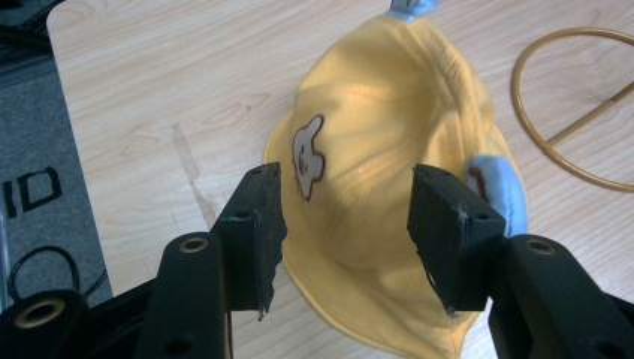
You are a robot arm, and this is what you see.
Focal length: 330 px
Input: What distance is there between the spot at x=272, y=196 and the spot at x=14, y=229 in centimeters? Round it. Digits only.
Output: 114
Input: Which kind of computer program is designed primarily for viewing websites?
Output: A web browser
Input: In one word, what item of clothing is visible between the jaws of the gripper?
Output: Hat
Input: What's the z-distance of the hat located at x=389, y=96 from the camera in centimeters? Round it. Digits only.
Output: 17
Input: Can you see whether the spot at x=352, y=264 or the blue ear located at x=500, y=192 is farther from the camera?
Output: spot at x=352, y=264
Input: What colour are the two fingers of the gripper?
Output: Black
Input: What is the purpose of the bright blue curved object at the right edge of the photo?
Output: The curved object at the right edge is golden-brown rather than bright blue, and its purpose is not evident.
